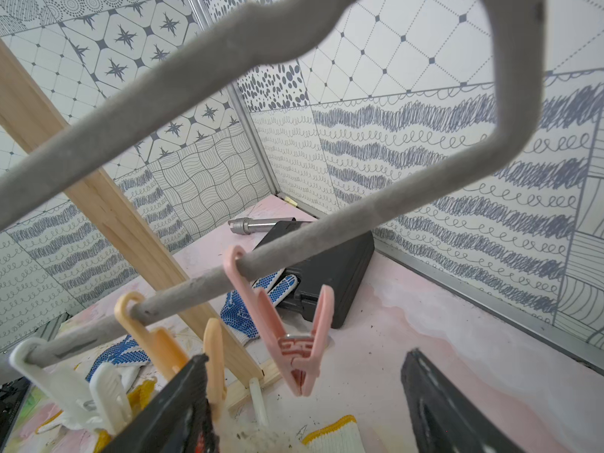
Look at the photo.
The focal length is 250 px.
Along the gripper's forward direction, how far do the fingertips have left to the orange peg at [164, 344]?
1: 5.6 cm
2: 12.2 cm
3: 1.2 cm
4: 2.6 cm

4

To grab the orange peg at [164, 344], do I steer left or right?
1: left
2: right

1

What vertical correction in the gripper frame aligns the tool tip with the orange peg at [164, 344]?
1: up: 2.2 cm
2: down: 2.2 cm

2

